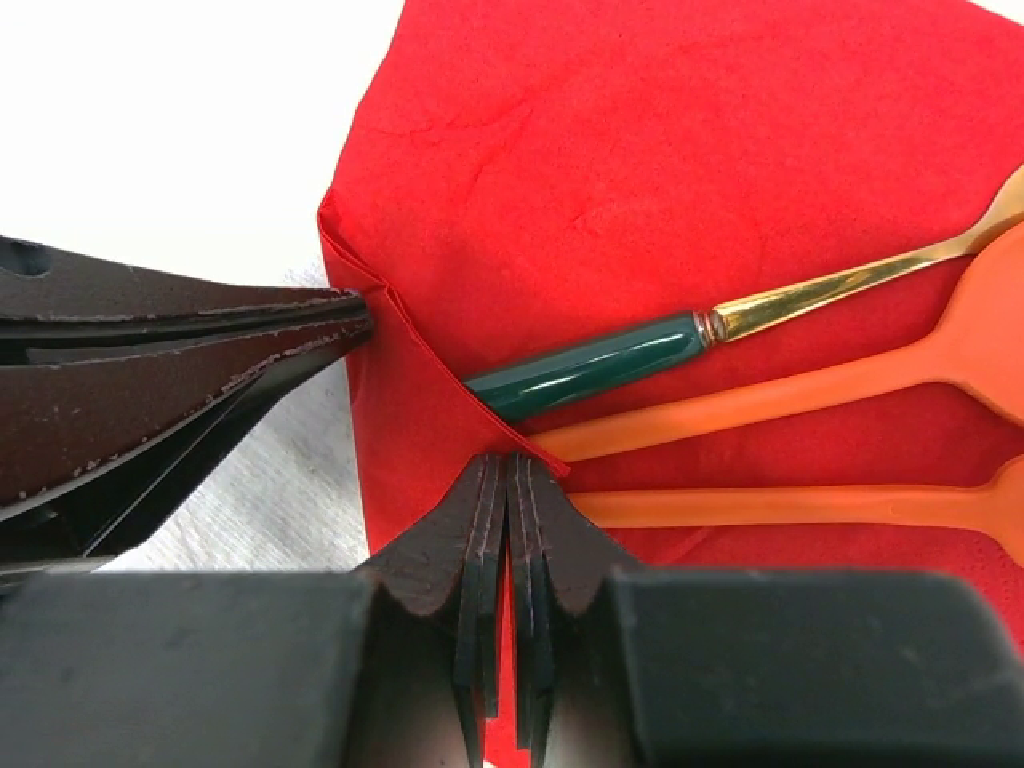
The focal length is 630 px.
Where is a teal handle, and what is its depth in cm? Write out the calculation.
Position in the image: (570, 375)
Opposite edges: (484, 403), (700, 331)
Size in the image = √((700 − 484)² + (403 − 331)²) = 228 px
Actual size ≈ 5.1 cm
Depth = focal length × actual size ÷ size in the image = 630 × 5.1 ÷ 228 = 14.1 cm
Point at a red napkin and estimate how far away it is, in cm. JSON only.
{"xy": [567, 172], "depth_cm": 14.0}
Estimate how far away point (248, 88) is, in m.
0.17
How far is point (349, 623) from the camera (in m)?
0.03
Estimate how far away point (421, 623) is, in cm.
4.2
